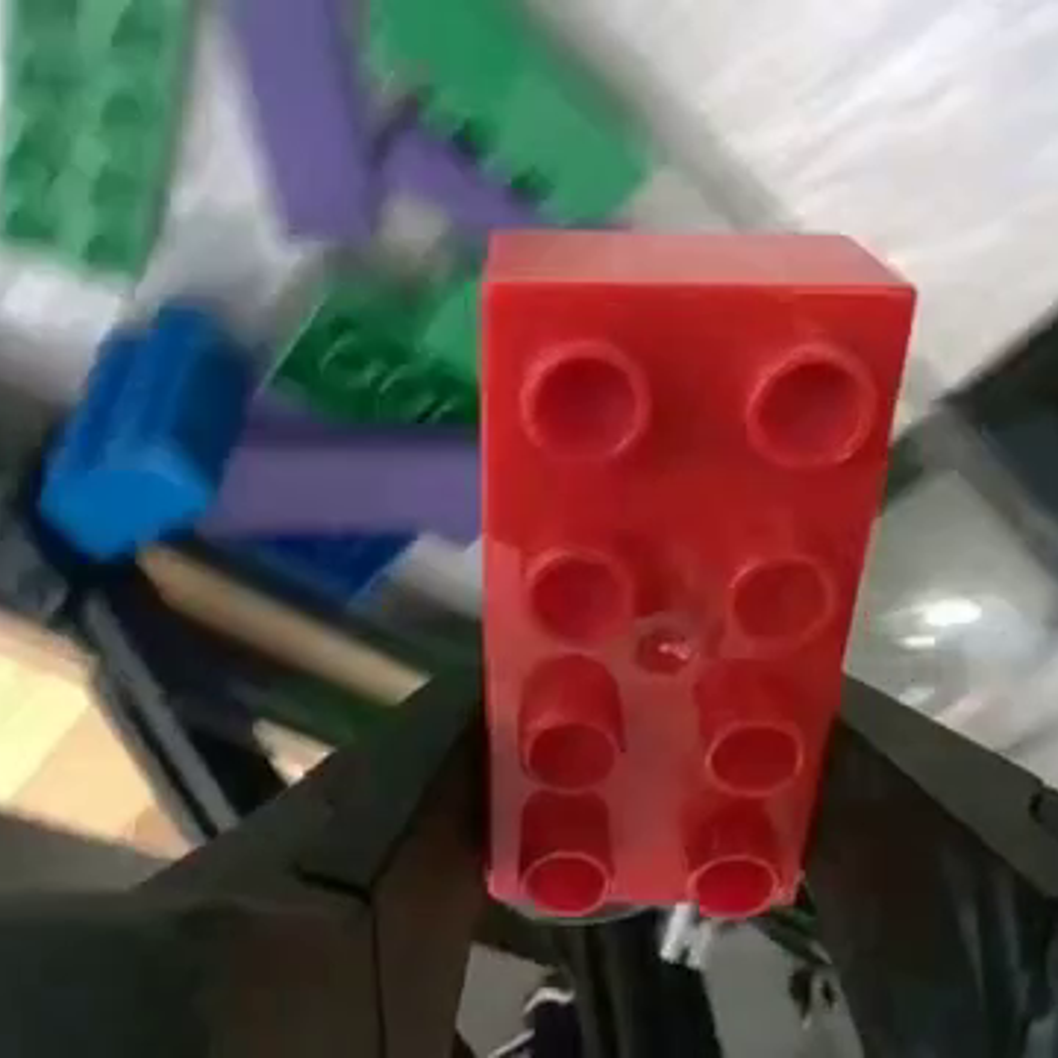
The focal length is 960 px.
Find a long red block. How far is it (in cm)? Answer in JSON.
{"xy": [683, 574], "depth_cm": 7.7}
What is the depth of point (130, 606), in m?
0.237
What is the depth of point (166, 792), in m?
0.242
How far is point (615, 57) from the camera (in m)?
0.220
